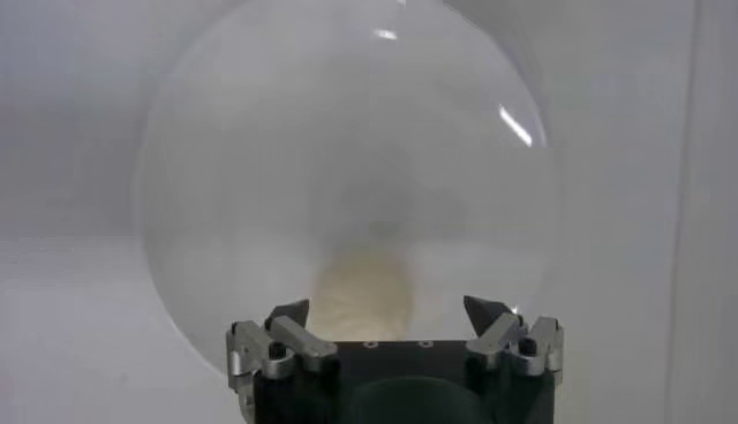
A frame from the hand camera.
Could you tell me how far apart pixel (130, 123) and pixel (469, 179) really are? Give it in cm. 25.4 cm
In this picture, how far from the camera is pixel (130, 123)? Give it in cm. 25.6 cm
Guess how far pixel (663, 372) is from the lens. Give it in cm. 39.6 cm
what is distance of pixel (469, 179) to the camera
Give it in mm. 315 mm
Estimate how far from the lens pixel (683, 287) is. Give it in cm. 38.5 cm
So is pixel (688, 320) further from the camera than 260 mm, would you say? Yes
